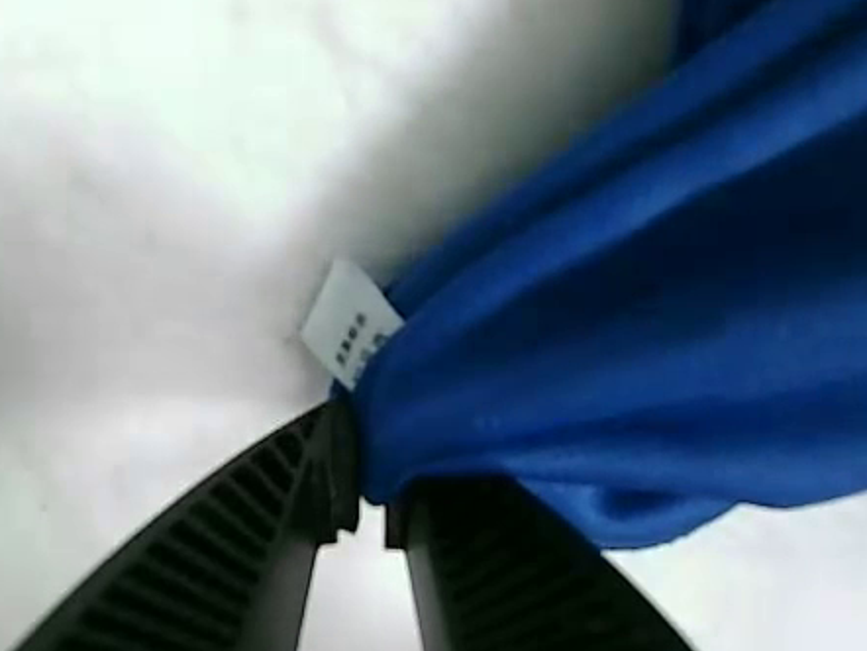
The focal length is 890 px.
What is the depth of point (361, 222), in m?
0.12
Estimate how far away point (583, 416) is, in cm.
11.2
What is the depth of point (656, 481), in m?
0.11
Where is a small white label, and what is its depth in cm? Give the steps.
Pixel: (350, 328)
Endpoints: (314, 299), (380, 349)
Size in pixels = √((380 − 314)² + (349 − 299)²) = 83 px
Physical size ≈ 1.1 cm
Distance = focal length × physical size / size in pixels = 890 × 1.1 / 83 = 11.8 cm
